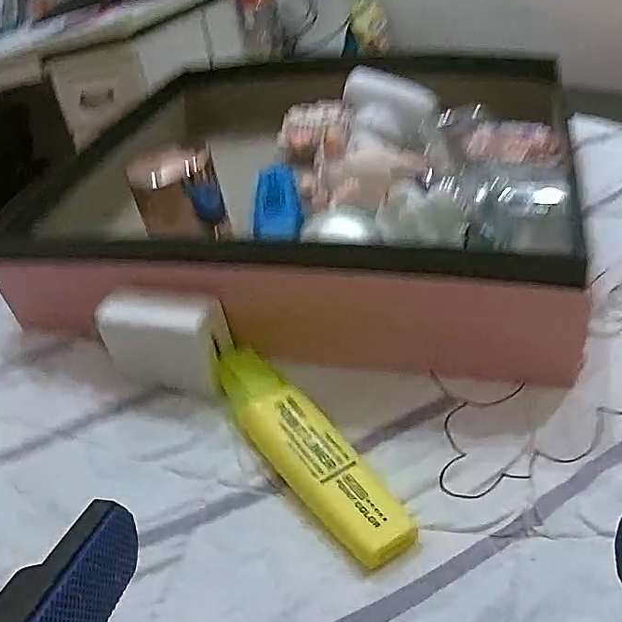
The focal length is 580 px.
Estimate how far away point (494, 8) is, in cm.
118.0
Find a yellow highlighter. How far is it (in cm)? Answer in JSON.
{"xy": [277, 419], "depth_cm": 19.8}
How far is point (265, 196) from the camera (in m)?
0.298
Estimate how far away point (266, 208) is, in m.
0.289
